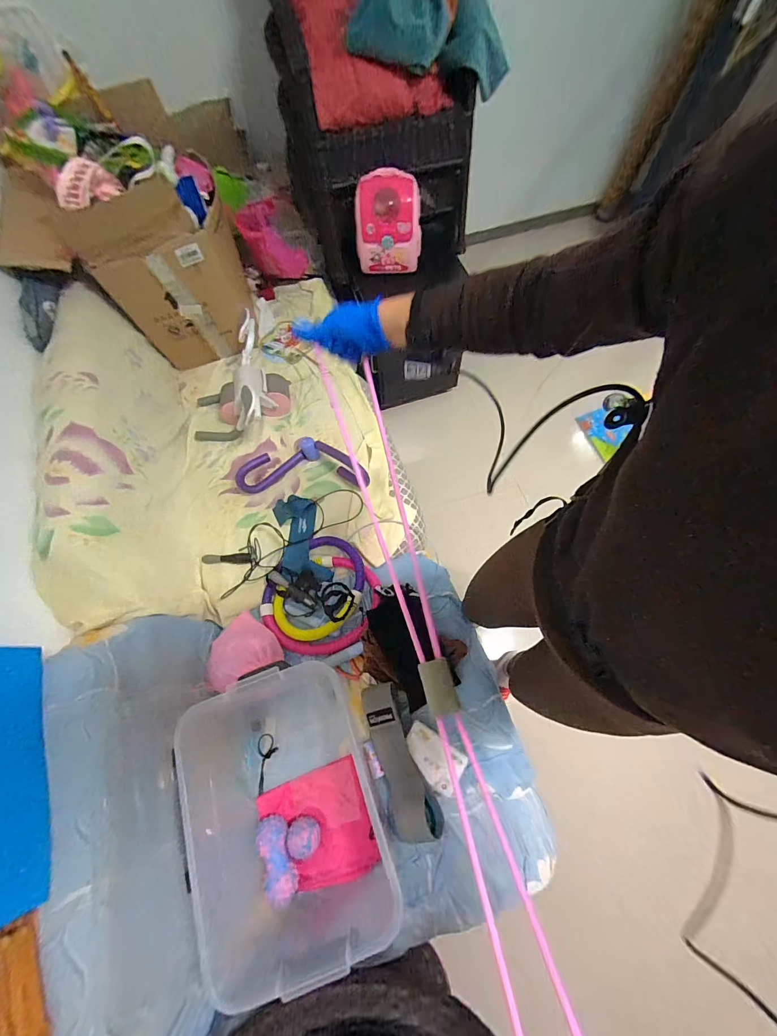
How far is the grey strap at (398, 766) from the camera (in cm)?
84.5
